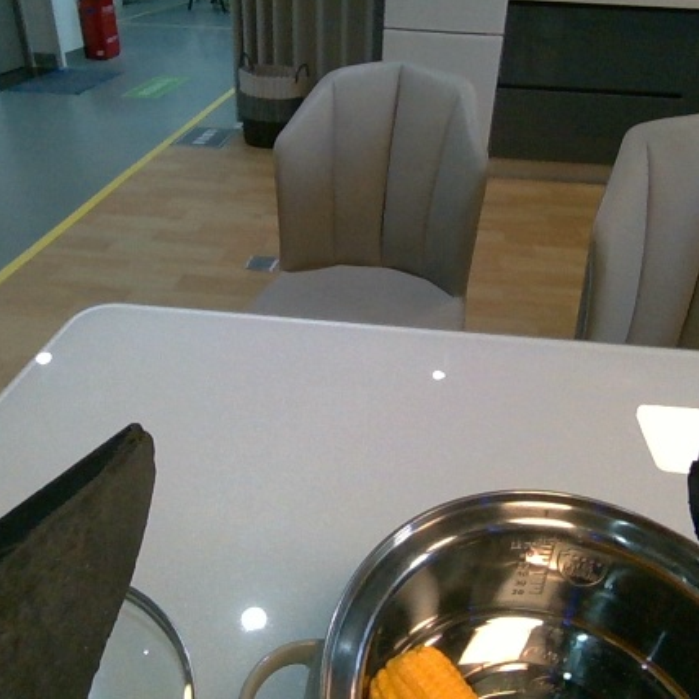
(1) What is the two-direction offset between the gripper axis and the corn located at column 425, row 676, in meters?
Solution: 0.025m to the right, 0.258m down.
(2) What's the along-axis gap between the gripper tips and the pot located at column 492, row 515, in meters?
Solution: 0.184m.
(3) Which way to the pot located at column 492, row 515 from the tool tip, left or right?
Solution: Right.
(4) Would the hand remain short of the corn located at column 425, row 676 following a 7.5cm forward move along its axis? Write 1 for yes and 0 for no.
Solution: 1
